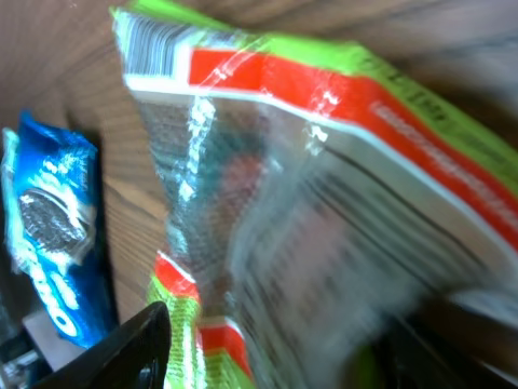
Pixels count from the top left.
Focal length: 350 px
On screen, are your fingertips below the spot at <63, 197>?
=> yes
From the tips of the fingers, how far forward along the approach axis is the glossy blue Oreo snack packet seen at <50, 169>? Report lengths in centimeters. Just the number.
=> 11.7
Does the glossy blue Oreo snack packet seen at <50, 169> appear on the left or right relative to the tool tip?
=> left
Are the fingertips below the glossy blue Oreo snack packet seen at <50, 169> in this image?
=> yes
